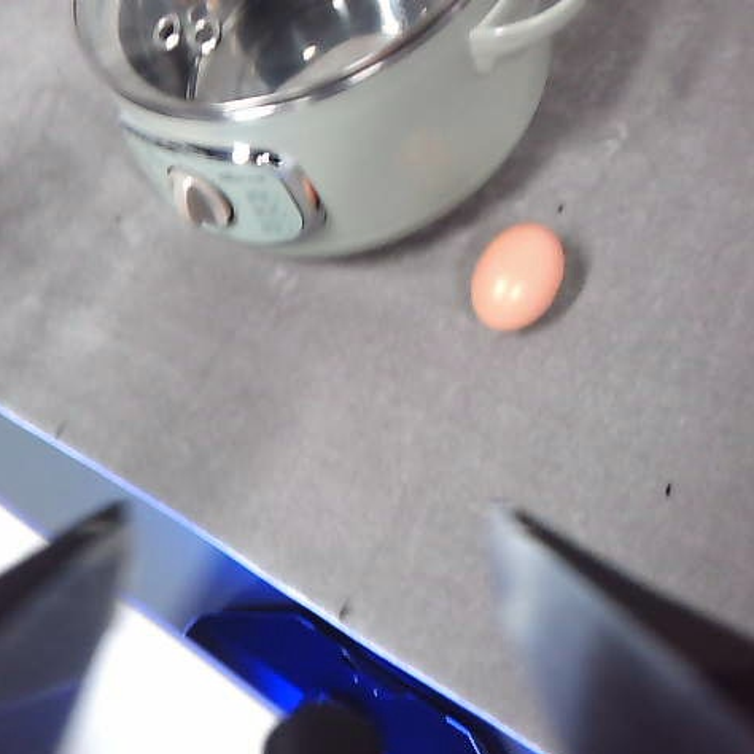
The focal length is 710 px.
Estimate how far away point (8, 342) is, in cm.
50.2
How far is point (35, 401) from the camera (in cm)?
47.4
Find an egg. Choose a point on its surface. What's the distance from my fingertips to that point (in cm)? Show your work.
Where the fingertips would meet: at (311, 517), depth ≈ 13.4 cm
Egg: at (519, 269), depth ≈ 36.0 cm
Forward = object depth - fingertip depth = 36.0 - 13.4 = 22.6 cm
Right of the fingertips ≈ 10.4 cm
Down from the fingertips ≈ -8.1 cm
Straight-line distance = sqrt(forward^2 + right^2 + down^2) = sqrt(22.6^2 + 10.4^2 + (-8.1)^2) = 26.2 cm
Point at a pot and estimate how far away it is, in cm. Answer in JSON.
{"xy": [296, 126], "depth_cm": 32.3}
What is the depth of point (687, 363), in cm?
35.2
